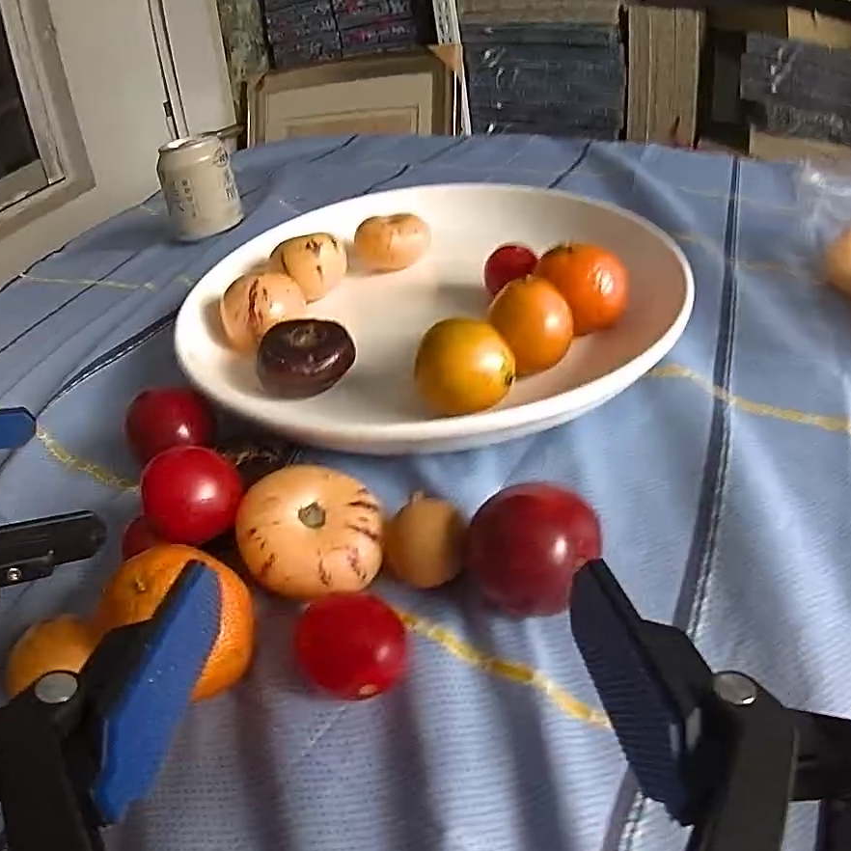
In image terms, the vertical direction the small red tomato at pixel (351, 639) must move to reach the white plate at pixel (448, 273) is up.
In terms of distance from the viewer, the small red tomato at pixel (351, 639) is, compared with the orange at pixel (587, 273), closer.
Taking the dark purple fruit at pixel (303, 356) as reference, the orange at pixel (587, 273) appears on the right side in the photo.
